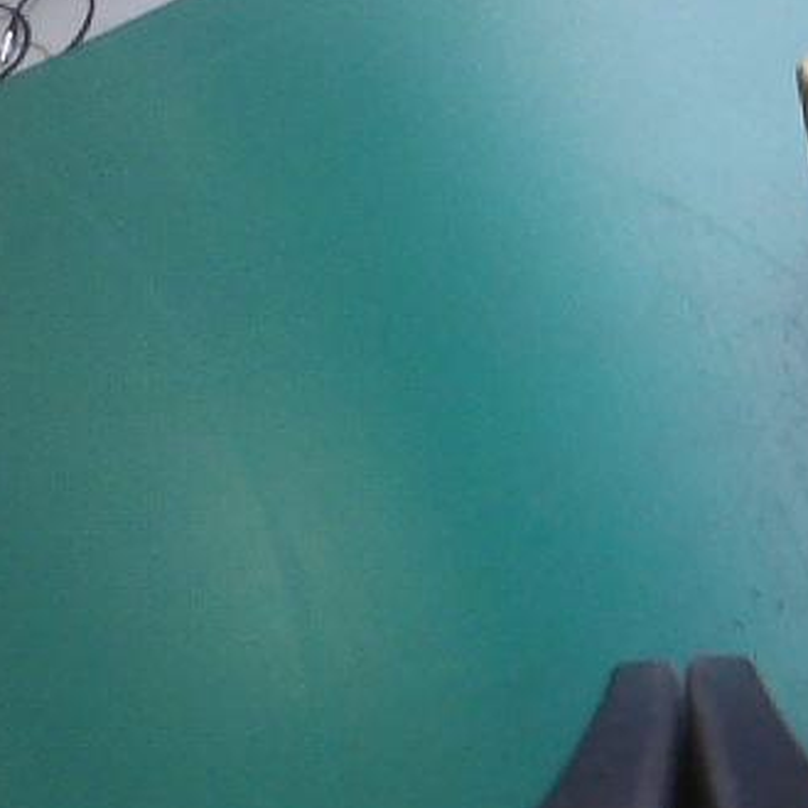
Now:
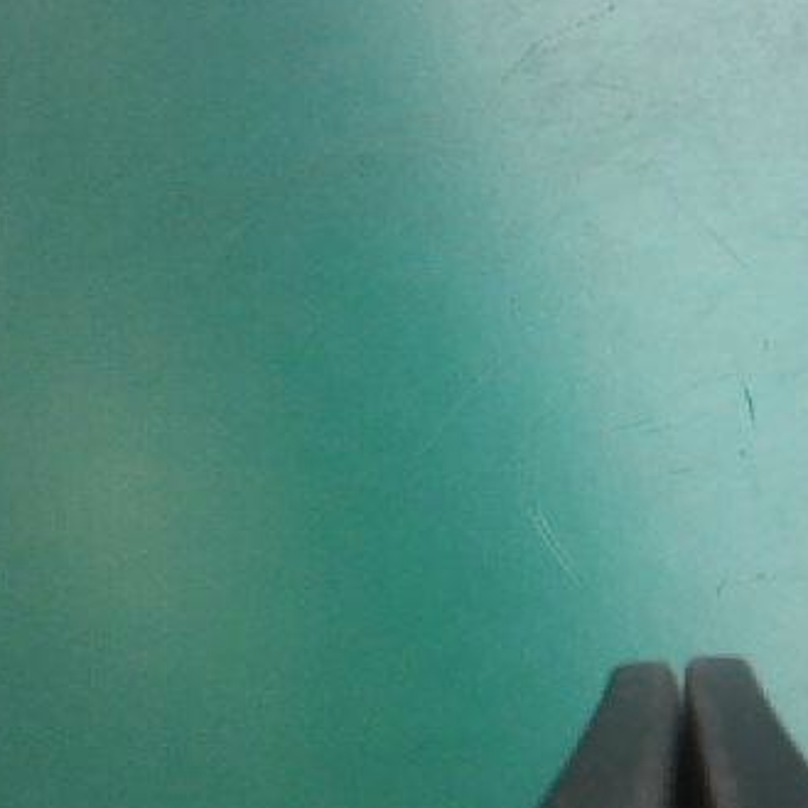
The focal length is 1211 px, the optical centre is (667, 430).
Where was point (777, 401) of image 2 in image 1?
out of view
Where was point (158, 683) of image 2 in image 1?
out of view
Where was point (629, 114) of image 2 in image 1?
hidden
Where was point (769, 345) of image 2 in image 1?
out of view
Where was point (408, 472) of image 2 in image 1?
out of view
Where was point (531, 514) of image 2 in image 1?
out of view
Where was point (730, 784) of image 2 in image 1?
on the gripper
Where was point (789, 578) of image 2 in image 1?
out of view
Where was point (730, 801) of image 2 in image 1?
on the gripper
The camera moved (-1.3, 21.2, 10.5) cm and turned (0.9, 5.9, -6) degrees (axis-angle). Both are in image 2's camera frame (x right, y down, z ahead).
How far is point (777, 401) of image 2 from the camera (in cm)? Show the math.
In image 1: out of view, so can't triangulate
Depth by eye ≈ 28.6 cm
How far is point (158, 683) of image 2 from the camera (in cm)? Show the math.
In image 1: out of view, so can't triangulate
Depth by eye ≈ 26.7 cm
